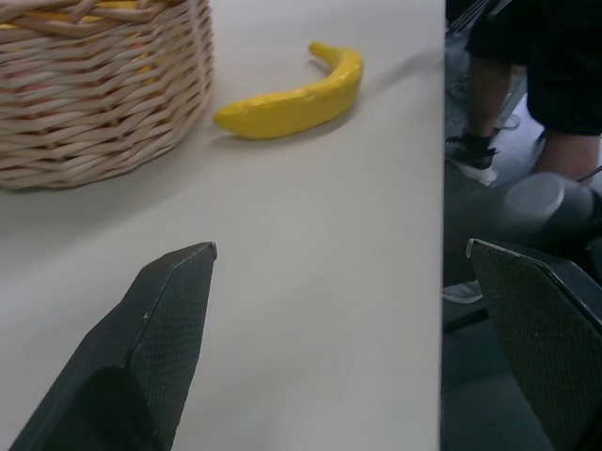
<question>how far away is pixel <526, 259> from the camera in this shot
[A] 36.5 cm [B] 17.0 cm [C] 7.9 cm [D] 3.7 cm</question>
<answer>C</answer>
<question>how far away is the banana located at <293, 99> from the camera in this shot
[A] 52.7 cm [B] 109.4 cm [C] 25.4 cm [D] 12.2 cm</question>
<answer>C</answer>
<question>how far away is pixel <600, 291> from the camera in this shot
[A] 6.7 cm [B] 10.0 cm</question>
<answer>A</answer>
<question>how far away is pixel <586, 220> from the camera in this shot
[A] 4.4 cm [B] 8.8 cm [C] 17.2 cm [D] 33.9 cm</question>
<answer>D</answer>
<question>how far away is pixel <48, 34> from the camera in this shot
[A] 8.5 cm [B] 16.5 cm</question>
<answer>B</answer>
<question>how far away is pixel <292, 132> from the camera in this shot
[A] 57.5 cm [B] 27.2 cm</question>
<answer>B</answer>
